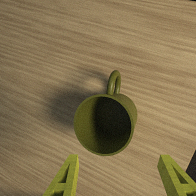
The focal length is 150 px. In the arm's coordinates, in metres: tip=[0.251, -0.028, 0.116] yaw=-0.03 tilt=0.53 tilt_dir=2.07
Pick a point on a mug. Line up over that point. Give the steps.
Mug: pixel (106, 120)
Where the gripper would land: (132, 121)
Gap right in the image ~ -0.056 m
Gap up in the image ~ -0.019 m
Image right, in the arm's axes = (cos(yaw), sin(yaw)) = (cos(-0.03), sin(-0.03)) = (1.000, -0.030)
Image up, in the arm's axes = (-sin(yaw), cos(yaw)) = (0.030, 1.000)
Move = gap right * image right + gap up * image up = -0.056 * (1.000, -0.030) + (-0.019) * (0.030, 1.000) = (-0.057, -0.017) m
Target = tip + move = (0.251, -0.028) + (-0.057, -0.017) = (0.194, -0.045) m
Length of the move = sqrt((-0.057)**2 + (-0.017)**2) = 0.059 m
Lined up already (within 0.02 m)? 0.059 >= 0.02, so no
